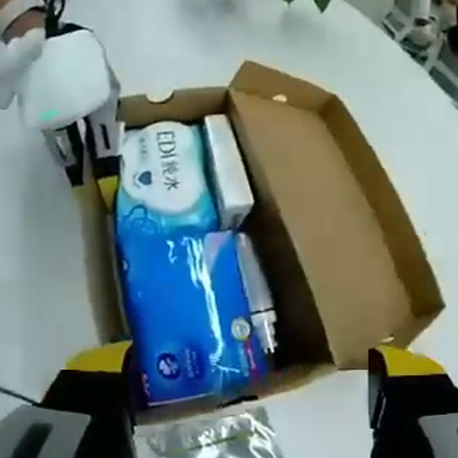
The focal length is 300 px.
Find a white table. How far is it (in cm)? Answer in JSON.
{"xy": [447, 213], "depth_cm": 42.0}
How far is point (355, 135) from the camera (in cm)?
34.4
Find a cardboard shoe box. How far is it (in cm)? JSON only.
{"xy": [363, 206], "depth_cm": 32.2}
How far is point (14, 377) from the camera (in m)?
0.197
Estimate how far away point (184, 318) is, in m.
0.212
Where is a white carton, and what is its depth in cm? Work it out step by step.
Pixel: (226, 171)
Opposite edges: (212, 174), (244, 167)
Apparent span = sqrt((244 - 212)**2 + (174 - 167)**2) = 33 px
True span ~ 3.3 cm
Distance = focal length * true span / apparent span = 300 * 3.3 / 33 = 30.0 cm
